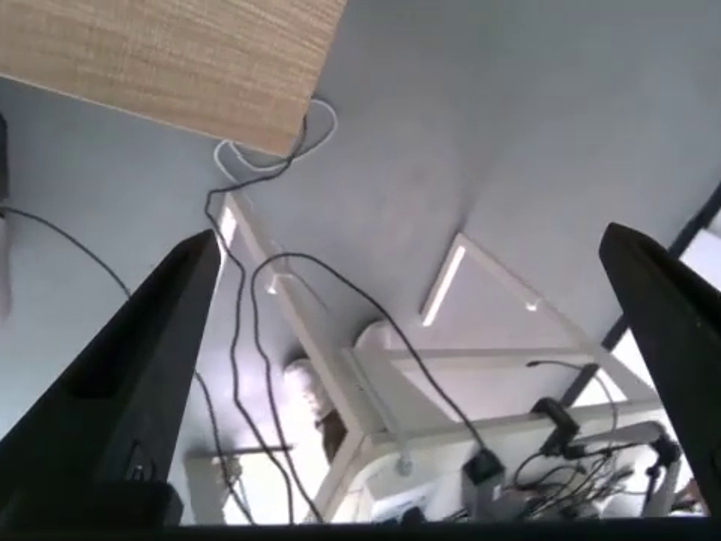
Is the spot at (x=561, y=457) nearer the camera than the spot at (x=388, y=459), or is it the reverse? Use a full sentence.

Of the spot at (x=561, y=457) and the spot at (x=388, y=459), the shallower in depth is the spot at (x=388, y=459).

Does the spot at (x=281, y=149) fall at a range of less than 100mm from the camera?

No.

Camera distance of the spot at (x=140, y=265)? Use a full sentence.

The camera sees the spot at (x=140, y=265) at a depth of 1134mm.

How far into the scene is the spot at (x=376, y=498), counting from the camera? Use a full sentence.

The camera is separated from the spot at (x=376, y=498) by 570mm.

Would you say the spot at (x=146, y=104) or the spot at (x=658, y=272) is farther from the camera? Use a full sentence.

Between the spot at (x=146, y=104) and the spot at (x=658, y=272), the greater distance from the camera belongs to the spot at (x=146, y=104).

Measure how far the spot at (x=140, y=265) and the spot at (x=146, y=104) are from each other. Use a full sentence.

As the crow flies, the spot at (x=140, y=265) to the spot at (x=146, y=104) is 943mm.

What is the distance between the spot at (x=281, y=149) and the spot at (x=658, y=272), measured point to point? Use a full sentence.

Taking depth into account, the spot at (x=281, y=149) and the spot at (x=658, y=272) are 269mm apart.

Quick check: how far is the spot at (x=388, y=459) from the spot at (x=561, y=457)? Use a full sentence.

From the spot at (x=388, y=459) to the spot at (x=561, y=457) it is 416mm.

